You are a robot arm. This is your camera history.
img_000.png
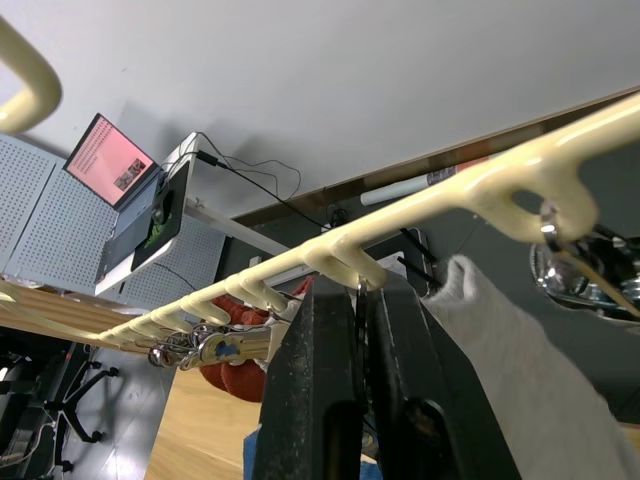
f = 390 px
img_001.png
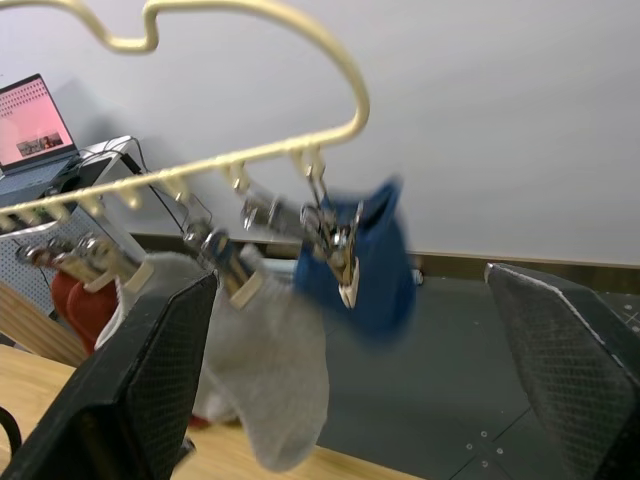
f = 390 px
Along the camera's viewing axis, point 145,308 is 0.076 meters out.
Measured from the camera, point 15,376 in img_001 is 0.494 meters away.
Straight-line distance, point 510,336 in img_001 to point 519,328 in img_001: 0.005 meters.
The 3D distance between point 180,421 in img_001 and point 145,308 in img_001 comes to 0.023 meters.
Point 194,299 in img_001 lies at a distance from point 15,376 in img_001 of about 0.570 meters.
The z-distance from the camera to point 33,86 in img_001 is 1.035 meters.
